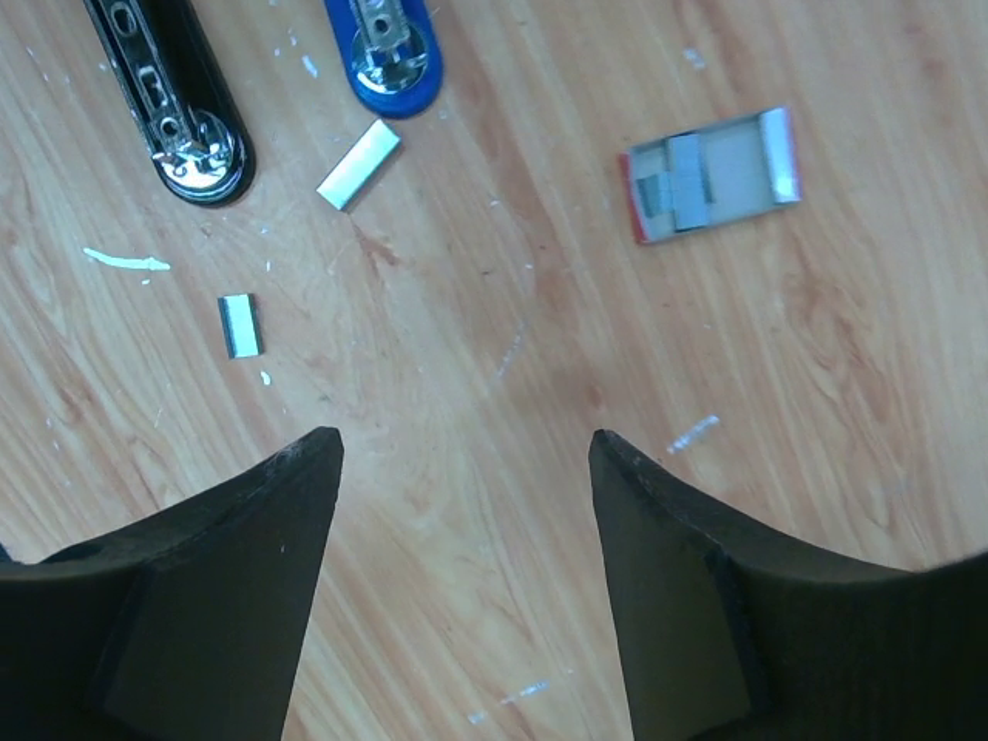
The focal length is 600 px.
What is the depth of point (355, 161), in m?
0.234
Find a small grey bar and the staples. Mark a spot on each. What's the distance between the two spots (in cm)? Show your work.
Small grey bar: pixel (236, 326), depth: about 24.7 cm
Staples: pixel (357, 167), depth: about 23.4 cm
Gap across the image: about 8.1 cm
Depth gap = 24.7 - 23.4 = 1.3 cm
Straight-line distance = sqrt(gap across the image^2 + depth gap^2) = sqrt(8.1^2 + 1.3^2) = 8.2 cm
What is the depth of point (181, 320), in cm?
24.7
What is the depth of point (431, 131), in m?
0.240
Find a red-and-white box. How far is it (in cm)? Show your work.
Location: (710, 175)
Edge pixels: (629, 198), (793, 154)
Apparent size = sqrt((793 - 629)^2 + (198 - 154)^2) = 170 px
Real size: about 6.9 cm
Distance from the camera = focal length * real size / apparent size = 600 * 6.9 / 170 = 24.4 cm
